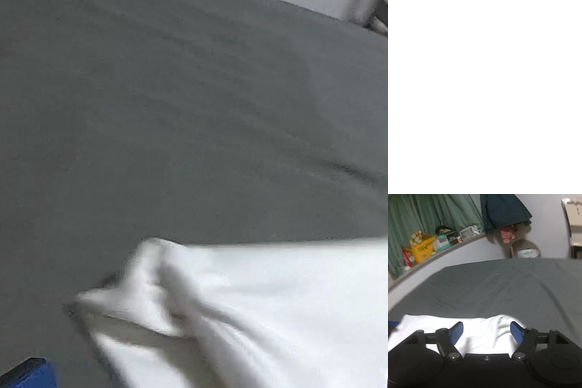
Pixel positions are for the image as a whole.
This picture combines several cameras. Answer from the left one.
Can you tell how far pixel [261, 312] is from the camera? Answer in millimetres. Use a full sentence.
The estimated depth of pixel [261, 312] from the camera is 171 mm.
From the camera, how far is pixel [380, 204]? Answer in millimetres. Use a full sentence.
The camera's distance to pixel [380, 204] comes out to 274 mm.
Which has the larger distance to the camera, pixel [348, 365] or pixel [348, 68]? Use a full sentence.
Out of pixel [348, 365] and pixel [348, 68], the one further from the camera is pixel [348, 68].
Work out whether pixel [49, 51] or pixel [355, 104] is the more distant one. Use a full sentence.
Ranking pixel [49, 51] and pixel [355, 104] by depth, the farther comes out as pixel [355, 104].
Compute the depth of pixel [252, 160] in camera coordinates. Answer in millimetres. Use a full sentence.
The estimated depth of pixel [252, 160] from the camera is 270 mm.
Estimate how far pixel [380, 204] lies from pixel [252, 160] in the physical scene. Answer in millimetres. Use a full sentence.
The vector from pixel [252, 160] to pixel [380, 204] has a length of 72 mm.
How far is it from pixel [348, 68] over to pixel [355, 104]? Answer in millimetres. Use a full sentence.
Pixel [348, 68] and pixel [355, 104] are 80 mm apart.
